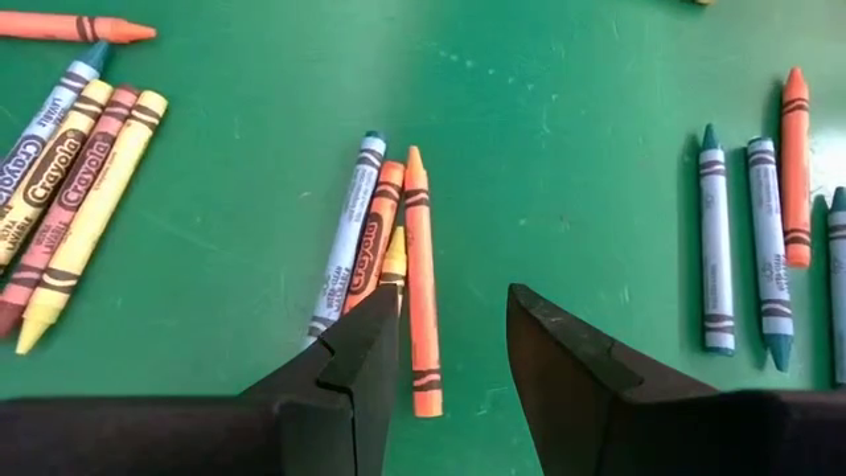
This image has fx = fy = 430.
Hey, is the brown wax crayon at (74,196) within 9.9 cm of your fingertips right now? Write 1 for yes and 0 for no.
0
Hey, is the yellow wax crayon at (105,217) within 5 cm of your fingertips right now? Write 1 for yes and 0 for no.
0
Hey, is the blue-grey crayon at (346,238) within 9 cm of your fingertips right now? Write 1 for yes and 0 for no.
1
